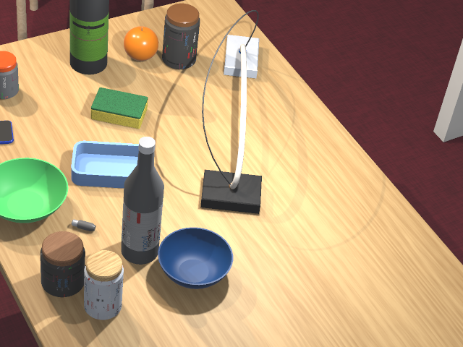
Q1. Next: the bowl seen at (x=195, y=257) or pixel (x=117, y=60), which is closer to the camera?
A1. the bowl seen at (x=195, y=257)

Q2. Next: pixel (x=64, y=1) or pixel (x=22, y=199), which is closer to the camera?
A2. pixel (x=22, y=199)

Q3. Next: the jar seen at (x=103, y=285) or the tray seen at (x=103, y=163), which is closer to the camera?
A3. the jar

